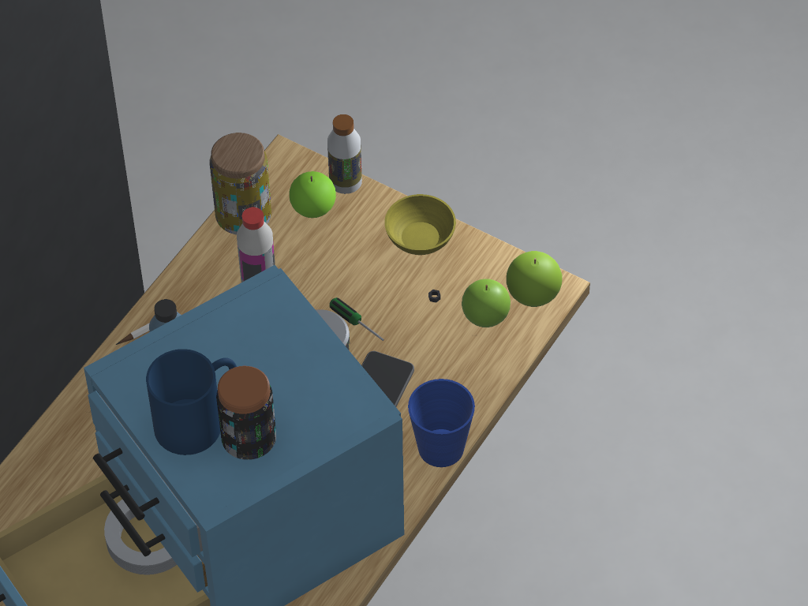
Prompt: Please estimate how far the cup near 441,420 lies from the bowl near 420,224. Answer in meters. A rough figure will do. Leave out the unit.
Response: 0.4

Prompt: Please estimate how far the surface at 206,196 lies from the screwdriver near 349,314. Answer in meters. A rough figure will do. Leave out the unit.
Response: 1.2

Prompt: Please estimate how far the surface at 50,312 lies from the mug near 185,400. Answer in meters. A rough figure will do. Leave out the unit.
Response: 1.0

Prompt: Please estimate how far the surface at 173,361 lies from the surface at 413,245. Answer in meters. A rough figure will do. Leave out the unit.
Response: 0.7

